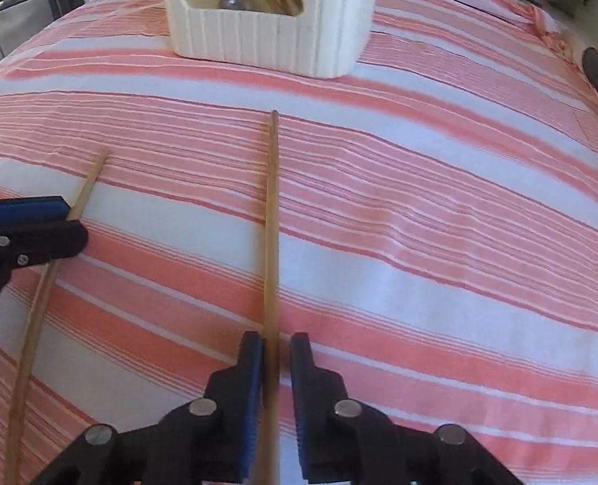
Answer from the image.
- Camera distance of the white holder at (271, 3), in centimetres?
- 18.9 centimetres
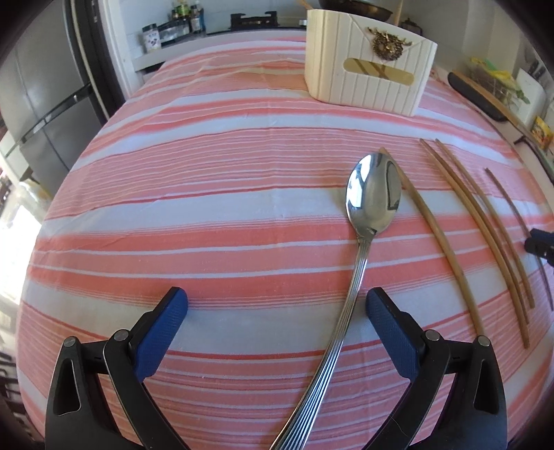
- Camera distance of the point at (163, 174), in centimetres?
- 16.2 centimetres
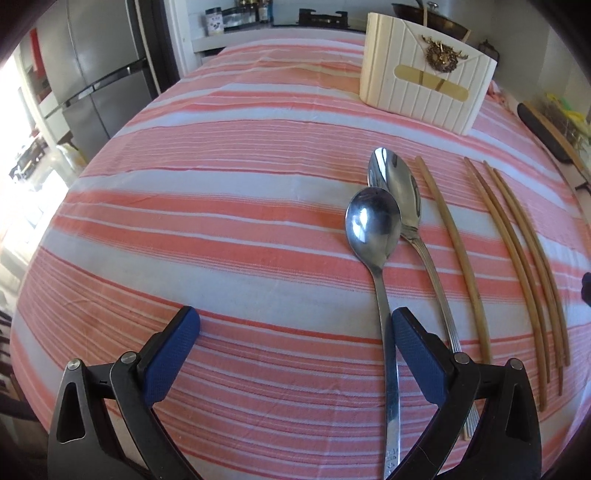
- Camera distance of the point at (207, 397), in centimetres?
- 8.6 centimetres
